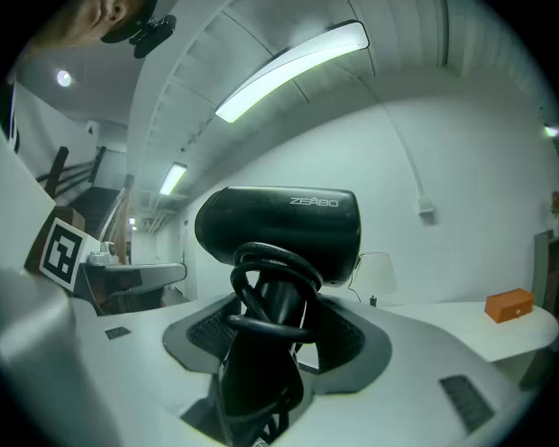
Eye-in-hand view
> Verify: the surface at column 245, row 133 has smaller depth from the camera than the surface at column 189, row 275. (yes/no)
yes
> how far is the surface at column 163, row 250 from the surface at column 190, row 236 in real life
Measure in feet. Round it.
8
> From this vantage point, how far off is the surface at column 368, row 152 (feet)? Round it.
3
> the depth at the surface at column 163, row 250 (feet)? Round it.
12
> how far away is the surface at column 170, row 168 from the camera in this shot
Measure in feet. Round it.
5
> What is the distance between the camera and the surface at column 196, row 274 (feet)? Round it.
7
